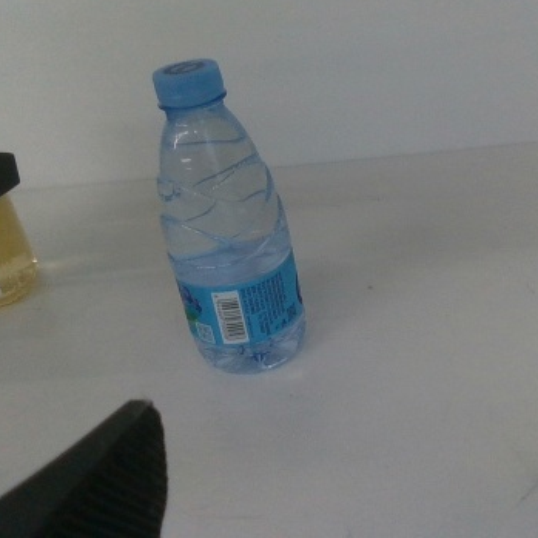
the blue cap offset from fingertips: left 70 mm, up 38 mm, forward 222 mm
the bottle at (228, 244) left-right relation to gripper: left
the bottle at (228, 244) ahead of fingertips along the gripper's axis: 225 mm
